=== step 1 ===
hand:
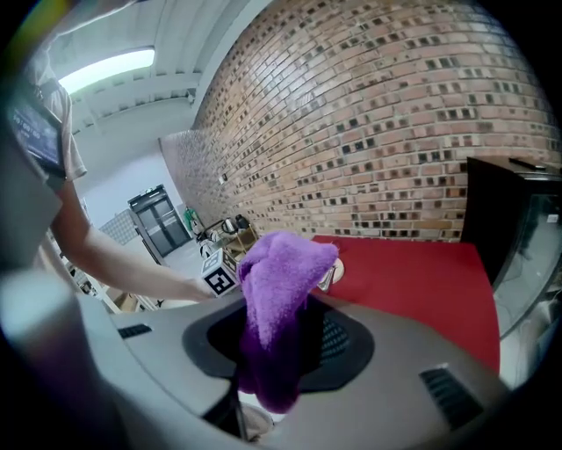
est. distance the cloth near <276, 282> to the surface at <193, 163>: 300.0cm.
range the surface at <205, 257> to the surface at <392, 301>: 241.3cm.
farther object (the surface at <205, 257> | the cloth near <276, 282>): The surface at <205, 257>.
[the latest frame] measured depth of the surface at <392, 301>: 28.1cm.
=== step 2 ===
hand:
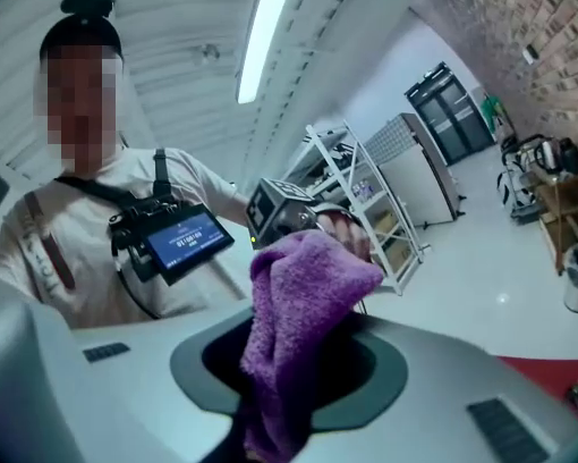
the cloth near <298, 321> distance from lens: 7.6cm.
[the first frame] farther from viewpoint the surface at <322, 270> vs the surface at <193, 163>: The surface at <193, 163>.
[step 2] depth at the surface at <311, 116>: 269.1cm.
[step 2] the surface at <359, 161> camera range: 172.9cm.
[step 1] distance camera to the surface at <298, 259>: 9.2cm.
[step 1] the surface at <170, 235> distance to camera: 446.9cm.
